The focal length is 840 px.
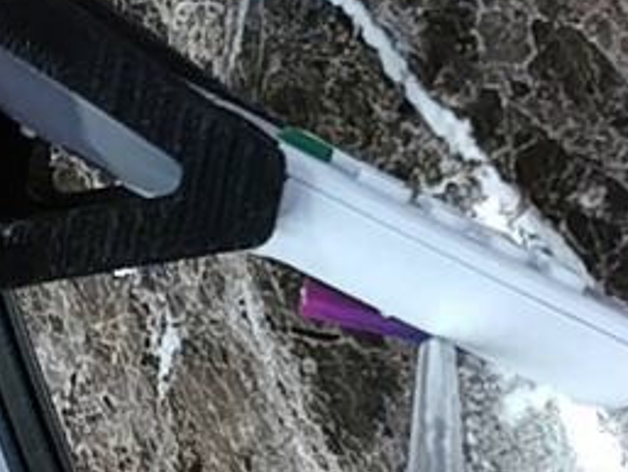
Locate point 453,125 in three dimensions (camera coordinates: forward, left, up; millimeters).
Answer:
(192, -32, 26)

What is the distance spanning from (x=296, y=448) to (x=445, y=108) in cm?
10.7

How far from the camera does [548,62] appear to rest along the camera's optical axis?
174mm

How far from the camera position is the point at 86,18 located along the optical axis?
4.58 inches

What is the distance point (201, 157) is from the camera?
122 millimetres

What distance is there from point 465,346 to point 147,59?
6.7 centimetres

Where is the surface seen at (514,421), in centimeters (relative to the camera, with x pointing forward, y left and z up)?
(19.0, -4.6, -4.4)

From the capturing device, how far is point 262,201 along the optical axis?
0.124 metres

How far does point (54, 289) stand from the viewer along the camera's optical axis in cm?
30.8

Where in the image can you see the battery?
[355,311]

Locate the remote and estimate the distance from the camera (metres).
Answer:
(460,272), 0.130 metres

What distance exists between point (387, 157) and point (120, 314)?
123 mm

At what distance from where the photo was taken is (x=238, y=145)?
0.400 feet

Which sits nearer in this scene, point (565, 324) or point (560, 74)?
point (565, 324)

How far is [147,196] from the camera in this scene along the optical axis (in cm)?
12.3

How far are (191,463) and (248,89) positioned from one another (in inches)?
4.79

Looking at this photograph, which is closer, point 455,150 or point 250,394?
point 455,150

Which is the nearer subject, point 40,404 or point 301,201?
point 301,201

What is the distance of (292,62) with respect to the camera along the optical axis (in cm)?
22.2
